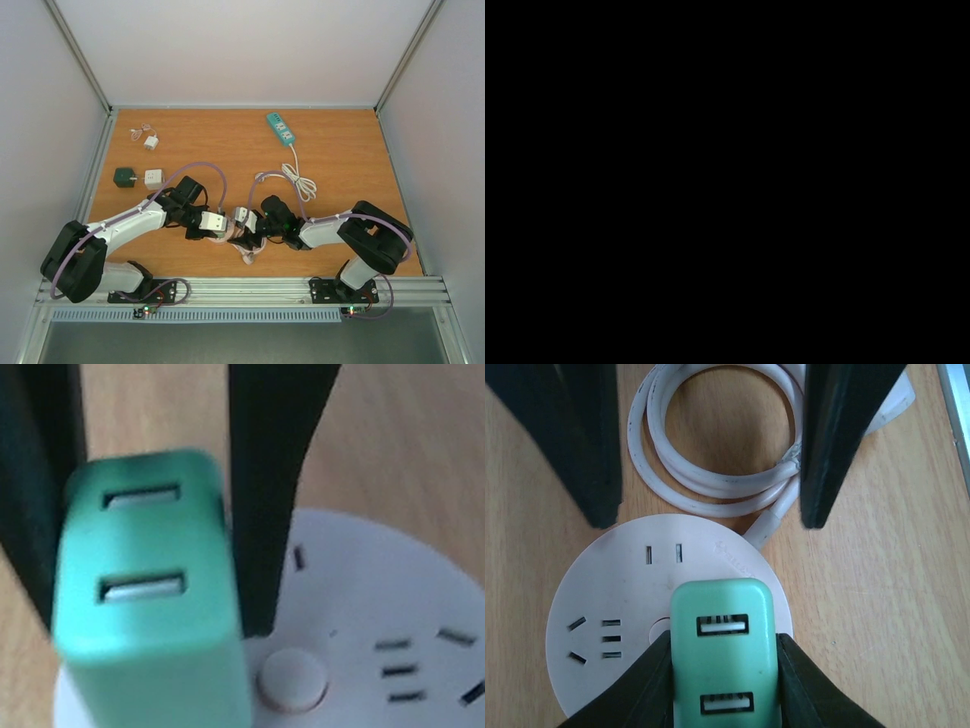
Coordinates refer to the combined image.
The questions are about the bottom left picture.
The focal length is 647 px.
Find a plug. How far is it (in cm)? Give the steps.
Location: (151, 633)
Edge pixels: (52, 623), (236, 599)
Span in pixels = sqrt((236 - 52)**2 + (623 - 599)**2) = 186 px
True span ~ 2.6 cm
Depth = focal length * true span / span in pixels = 647 * 2.6 / 186 = 9.0 cm
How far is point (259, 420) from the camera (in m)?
0.083
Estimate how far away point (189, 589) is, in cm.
9.0
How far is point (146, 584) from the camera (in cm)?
9.2
